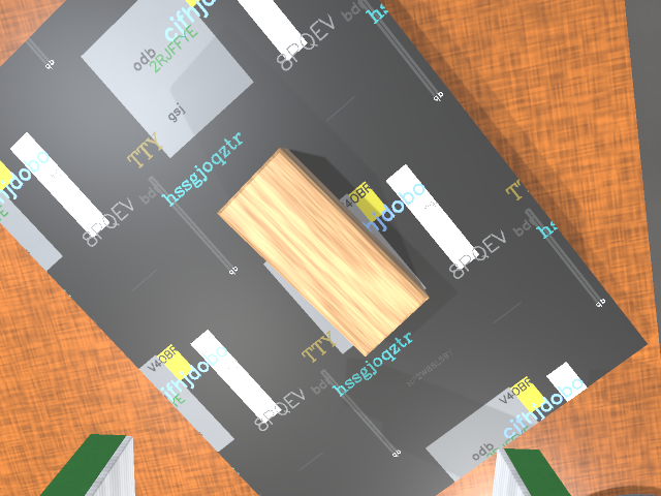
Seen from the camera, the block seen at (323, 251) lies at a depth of 0.170 m.
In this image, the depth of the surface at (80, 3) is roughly 0.184 m.
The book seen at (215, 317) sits 0.203 m from the camera.
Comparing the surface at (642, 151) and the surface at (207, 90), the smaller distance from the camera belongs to the surface at (207, 90).
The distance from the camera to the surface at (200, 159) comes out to 0.192 m.
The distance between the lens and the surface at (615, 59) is 0.214 m.
